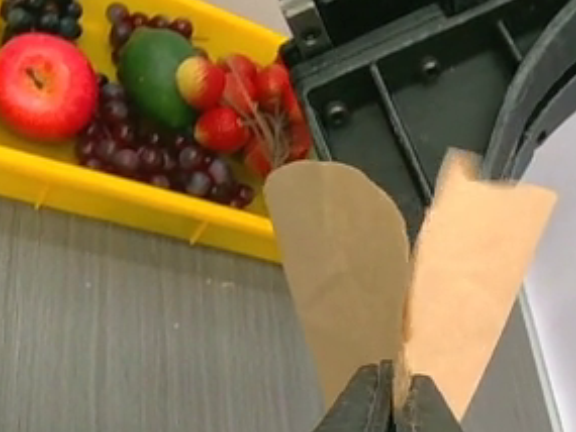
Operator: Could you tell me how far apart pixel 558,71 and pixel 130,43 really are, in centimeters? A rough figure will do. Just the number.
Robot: 51
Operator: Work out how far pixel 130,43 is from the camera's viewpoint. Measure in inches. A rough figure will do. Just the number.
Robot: 27
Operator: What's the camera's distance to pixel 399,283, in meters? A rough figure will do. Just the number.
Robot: 0.16
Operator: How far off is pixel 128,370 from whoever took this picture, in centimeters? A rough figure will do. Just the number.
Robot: 60
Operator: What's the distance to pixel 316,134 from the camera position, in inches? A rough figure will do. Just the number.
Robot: 9
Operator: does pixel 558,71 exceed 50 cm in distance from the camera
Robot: No.
